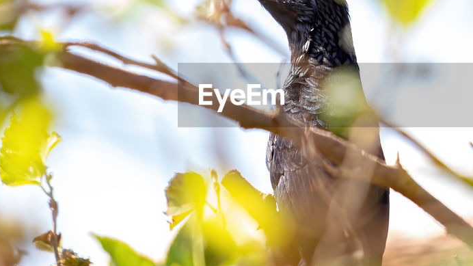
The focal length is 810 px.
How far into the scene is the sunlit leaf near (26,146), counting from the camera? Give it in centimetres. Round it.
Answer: 50cm
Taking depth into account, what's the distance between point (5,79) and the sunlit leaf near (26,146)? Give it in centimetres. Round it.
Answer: 5cm
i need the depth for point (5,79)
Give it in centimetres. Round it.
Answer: 49cm
